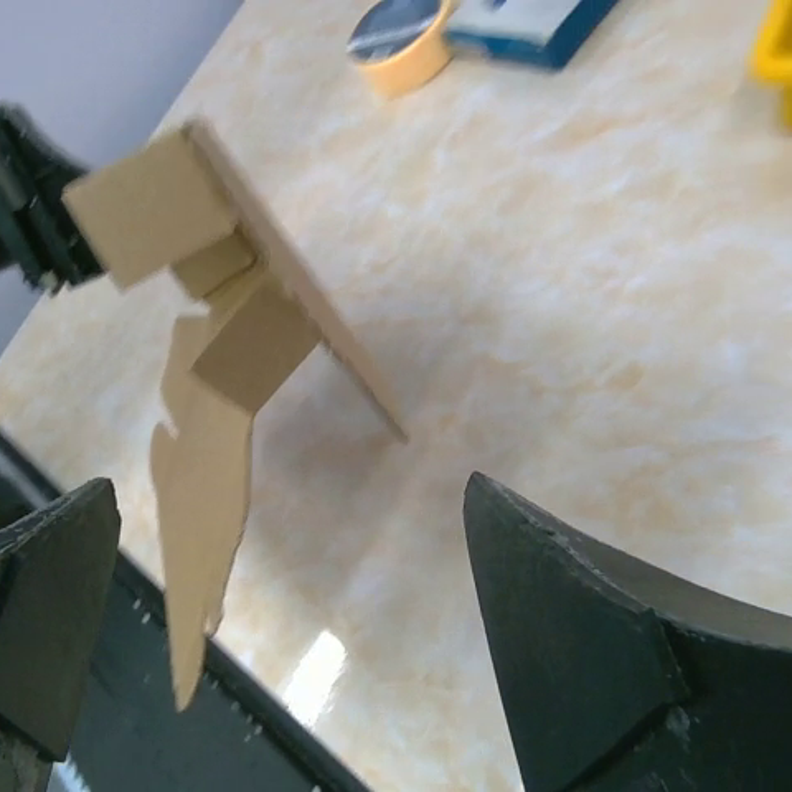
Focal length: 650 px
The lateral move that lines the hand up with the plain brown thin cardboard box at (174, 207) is 1.7 inches left.
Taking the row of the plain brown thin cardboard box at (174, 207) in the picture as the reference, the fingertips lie below it.
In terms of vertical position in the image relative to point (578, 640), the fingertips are further up.
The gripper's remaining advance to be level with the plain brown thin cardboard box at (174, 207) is 4.4 inches.
